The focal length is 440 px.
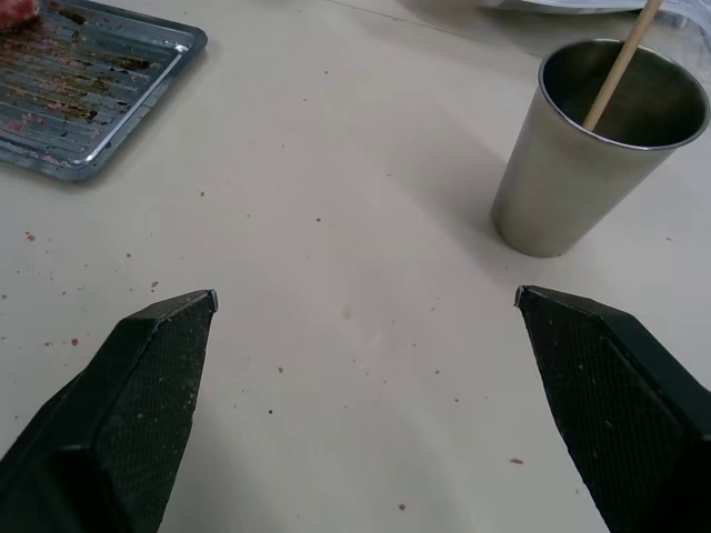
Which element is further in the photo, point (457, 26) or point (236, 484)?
point (457, 26)

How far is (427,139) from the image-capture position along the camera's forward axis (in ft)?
0.899

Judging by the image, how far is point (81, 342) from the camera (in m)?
0.204

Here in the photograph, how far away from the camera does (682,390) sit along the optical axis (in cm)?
6.1

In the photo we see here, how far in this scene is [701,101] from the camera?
173 millimetres

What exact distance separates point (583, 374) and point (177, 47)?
33.0cm

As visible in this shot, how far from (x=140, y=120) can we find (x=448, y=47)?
0.222 metres

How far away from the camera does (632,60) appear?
0.622 feet

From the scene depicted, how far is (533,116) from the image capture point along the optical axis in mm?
187

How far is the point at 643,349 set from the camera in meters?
0.067

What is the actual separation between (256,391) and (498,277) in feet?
0.435

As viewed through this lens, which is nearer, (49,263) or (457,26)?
(49,263)

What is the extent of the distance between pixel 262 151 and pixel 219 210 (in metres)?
0.049

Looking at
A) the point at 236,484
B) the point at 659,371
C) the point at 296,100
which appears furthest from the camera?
the point at 296,100

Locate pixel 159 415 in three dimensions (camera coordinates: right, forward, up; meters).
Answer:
(-0.031, 0.072, -0.025)

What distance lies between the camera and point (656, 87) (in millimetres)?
190

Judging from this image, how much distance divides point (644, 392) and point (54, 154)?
0.295 meters

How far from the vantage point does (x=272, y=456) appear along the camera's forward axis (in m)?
0.180

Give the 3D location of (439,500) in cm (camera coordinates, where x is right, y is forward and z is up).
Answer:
(3.5, 17.0, -9.1)

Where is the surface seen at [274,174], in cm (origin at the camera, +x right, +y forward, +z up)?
(-4.3, 25.8, 5.4)

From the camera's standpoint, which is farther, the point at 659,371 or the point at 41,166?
the point at 41,166

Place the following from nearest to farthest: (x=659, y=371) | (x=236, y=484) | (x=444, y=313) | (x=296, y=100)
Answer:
(x=659, y=371), (x=236, y=484), (x=444, y=313), (x=296, y=100)

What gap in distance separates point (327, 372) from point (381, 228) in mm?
86
